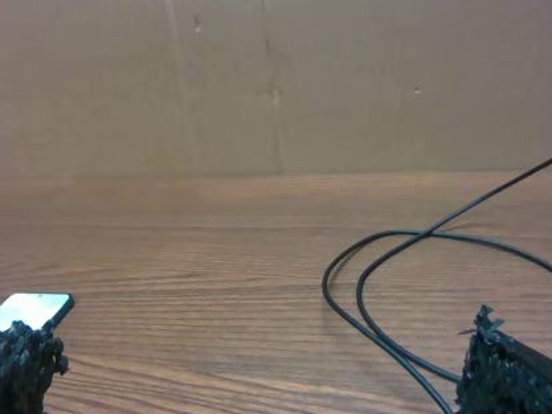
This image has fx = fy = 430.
the phone at [35, 310] lateral offset from jaws - Left by 22.3 cm.
jaw tips to the phone at [35, 310] forward along the tool axis - 25.6 cm.
